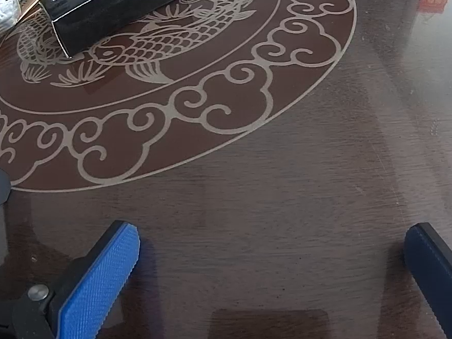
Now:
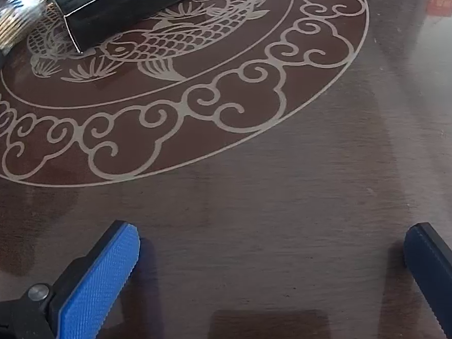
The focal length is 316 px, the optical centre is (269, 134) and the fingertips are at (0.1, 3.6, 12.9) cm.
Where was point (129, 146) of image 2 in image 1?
[117, 150]
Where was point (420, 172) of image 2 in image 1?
[412, 170]
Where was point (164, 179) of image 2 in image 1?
[154, 182]
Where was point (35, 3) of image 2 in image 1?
[9, 8]
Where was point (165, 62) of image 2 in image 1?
[153, 65]
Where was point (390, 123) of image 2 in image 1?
[381, 121]
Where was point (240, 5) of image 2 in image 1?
[227, 6]
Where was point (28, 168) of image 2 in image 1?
[20, 174]
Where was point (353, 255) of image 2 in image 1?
[344, 255]
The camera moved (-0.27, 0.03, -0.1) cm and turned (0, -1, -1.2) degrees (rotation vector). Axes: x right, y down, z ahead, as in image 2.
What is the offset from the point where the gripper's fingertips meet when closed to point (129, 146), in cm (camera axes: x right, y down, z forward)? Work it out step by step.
In image 1: (117, 150)
Lens distortion: too large to triangulate
Depth ≈ 14.1 cm
Right of the camera ≈ -6.7 cm
Down from the camera ≈ 0.6 cm
Offset = (right, down, depth) − fingertips = (-6.7, 0.6, 14.1) − (0.1, 3.6, 12.9) = (-6.8, -3.0, 1.2) cm
Is that point where the fingertips would close? no
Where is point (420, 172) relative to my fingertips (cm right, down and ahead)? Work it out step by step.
In image 1: (412, 170)
Lens distortion: too large to triangulate
Depth ≈ 13.2 cm
Right of the camera ≈ 6.9 cm
Down from the camera ≈ 1.7 cm
Offset = (right, down, depth) − fingertips = (6.9, 1.7, 13.2) − (0.1, 3.6, 12.9) = (6.8, -1.9, 0.3) cm
Is that point where the fingertips would close? no
